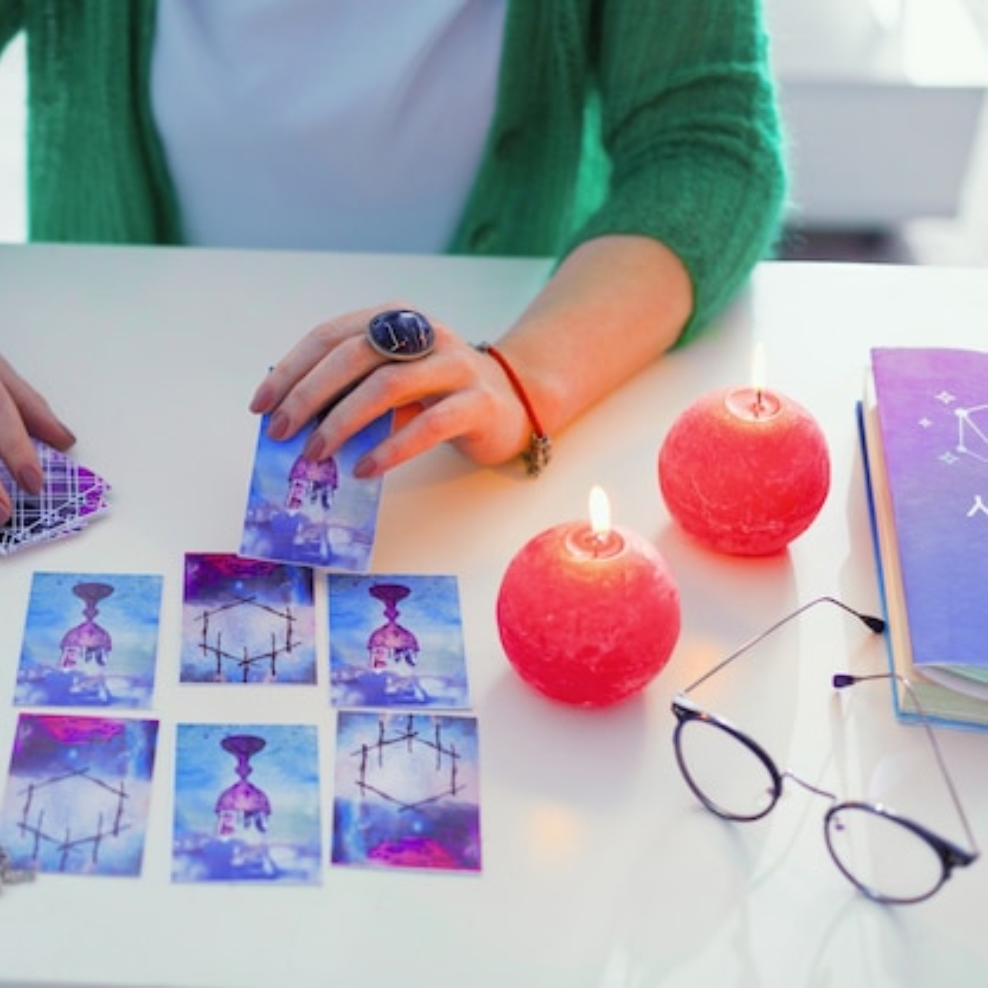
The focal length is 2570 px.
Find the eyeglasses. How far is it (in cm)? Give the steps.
Location: (844, 823)
Edges: (674, 697), (951, 875)
Size in pixels = √((951 − 674)² + (875 − 697)²) = 329 px
Real size ≈ 14.4 cm
Depth = focal length × real size / size in pixels = 2570 × 14.4 / 329 = 112.5 cm
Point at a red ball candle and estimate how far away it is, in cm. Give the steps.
Location: (588, 612)
Edges: (586, 704), (593, 489)
Size in pixels = √((593 − 586)² + (704 − 489)²) = 215 px
Real size ≈ 9.7 cm
Depth = focal length × real size / size in pixels = 2570 × 9.7 / 215 = 115.9 cm
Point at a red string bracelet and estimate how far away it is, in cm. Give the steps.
Location: (529, 411)
Edges: (491, 344), (543, 467)
Size in pixels = √((543 − 491)² + (467 − 344)²) = 134 px
Real size ≈ 6.9 cm
Depth = focal length × real size / size in pixels = 2570 × 6.9 / 134 = 132.3 cm
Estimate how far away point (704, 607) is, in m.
1.238
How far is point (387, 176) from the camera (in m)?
1.580
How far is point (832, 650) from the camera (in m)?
1.213
